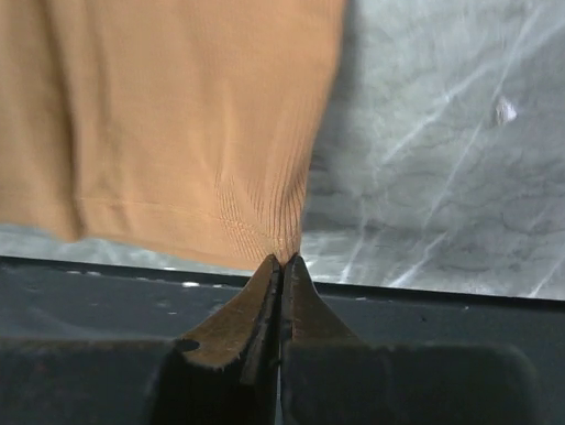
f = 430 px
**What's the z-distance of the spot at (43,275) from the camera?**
226 millimeters.

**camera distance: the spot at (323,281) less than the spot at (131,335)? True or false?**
True.

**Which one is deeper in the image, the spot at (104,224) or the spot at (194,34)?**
The spot at (104,224).

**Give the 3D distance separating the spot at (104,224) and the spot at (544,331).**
190 millimeters.

